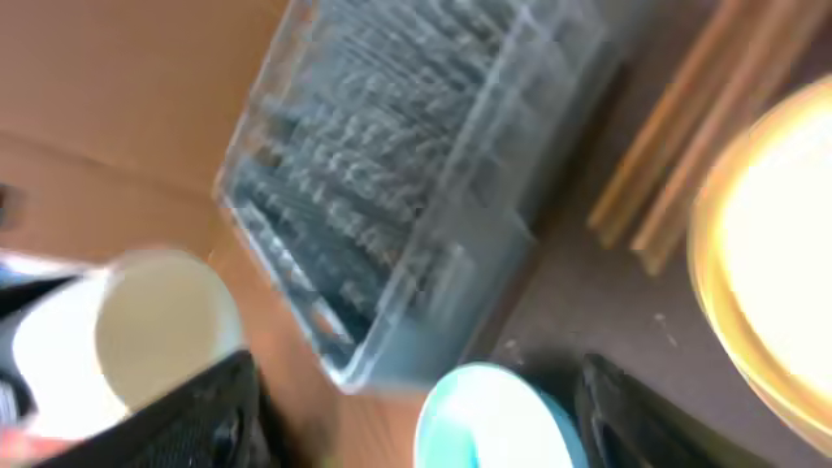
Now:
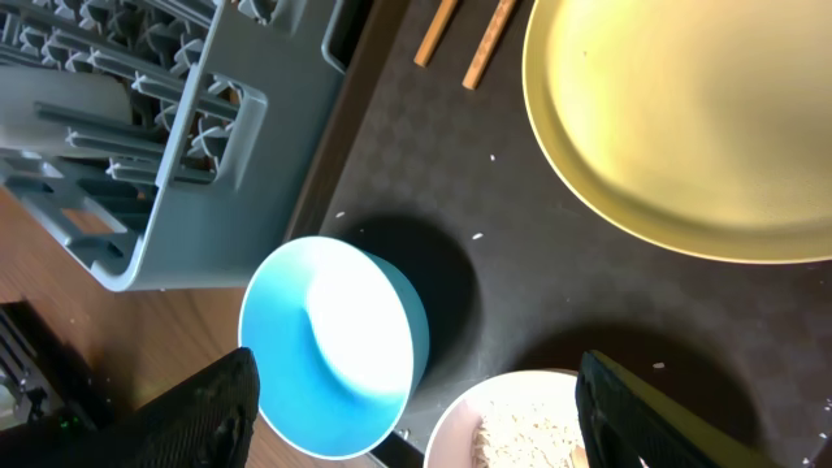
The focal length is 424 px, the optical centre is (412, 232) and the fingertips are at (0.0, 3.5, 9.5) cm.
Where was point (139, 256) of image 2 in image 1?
[357, 358]
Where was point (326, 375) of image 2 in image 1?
out of view
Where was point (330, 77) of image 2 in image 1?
[513, 232]
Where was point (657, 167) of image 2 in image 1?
out of view
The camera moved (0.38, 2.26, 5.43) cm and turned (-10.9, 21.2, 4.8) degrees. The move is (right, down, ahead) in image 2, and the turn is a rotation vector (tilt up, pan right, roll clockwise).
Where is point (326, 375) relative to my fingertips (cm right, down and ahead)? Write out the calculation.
Same point in image 1: out of view, so can't triangulate
Depth ≈ 27.6 cm
Right of the camera = (x − centre x) × depth / focal length = (326 − 412) × 27.6 / 424 = -5.6 cm
Down from the camera = (y − centre y) × depth / focal length = (375 − 232) × 27.6 / 424 = 9.3 cm
From the fingertips = (right, down, depth) − fingertips = (-5.6, 9.3, 27.6) − (0.0, 3.5, 9.5) = (-5.6, 5.8, 18.1) cm
Between the fingers? no
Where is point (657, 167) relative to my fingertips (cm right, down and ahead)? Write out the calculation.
Same point in image 1: out of view, so can't triangulate
Depth ≈ 19.5 cm
Right of the camera = (x − centre x) × depth / focal length = (657 − 412) × 19.5 / 424 = 11.3 cm
Down from the camera = (y − centre y) × depth / focal length = (167 − 232) × 19.5 / 424 = -3.0 cm
From the fingertips = (right, down, depth) − fingertips = (11.3, -3.0, 19.5) − (0.0, 3.5, 9.5) = (11.3, -6.5, 10.0) cm
Between the fingers? no
